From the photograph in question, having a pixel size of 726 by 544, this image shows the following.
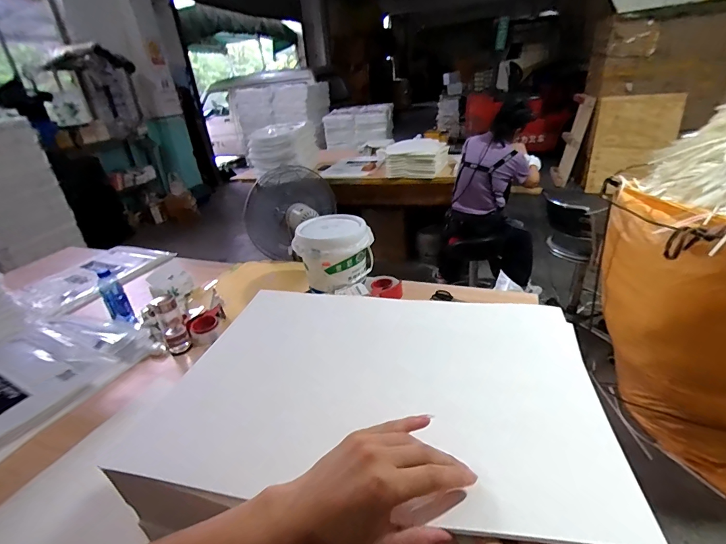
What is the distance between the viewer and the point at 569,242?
1.937 metres

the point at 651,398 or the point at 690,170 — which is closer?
the point at 690,170

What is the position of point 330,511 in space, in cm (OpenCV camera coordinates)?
(-2.6, 19.0, 29.9)

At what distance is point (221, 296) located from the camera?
1440 millimetres

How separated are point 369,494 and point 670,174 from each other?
1.748 m

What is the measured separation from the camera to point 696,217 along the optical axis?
1221 mm

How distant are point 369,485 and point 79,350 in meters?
1.194

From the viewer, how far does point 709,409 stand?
141.6 centimetres

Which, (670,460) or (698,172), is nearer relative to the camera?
(698,172)

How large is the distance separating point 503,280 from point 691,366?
73.4 centimetres

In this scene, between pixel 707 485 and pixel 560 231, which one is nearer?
pixel 707 485

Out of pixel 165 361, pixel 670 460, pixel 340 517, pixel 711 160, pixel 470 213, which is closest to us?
pixel 340 517

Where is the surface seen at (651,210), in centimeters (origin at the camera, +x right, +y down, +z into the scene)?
(107.8, -23.0, 141.1)

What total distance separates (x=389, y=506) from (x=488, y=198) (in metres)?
2.046

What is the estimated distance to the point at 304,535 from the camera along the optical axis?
0.976 ft

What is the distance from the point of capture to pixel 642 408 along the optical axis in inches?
63.15

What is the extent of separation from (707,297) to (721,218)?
0.858 feet

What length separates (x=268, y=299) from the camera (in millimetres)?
738

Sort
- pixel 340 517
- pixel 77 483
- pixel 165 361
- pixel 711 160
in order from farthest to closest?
pixel 711 160 → pixel 165 361 → pixel 77 483 → pixel 340 517

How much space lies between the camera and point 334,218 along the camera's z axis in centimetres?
140.9

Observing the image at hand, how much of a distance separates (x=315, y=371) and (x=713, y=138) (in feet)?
5.416

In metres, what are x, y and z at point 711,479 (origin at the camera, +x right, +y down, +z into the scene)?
(1.341, 0.797, 1.450)

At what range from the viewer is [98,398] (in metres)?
1.071
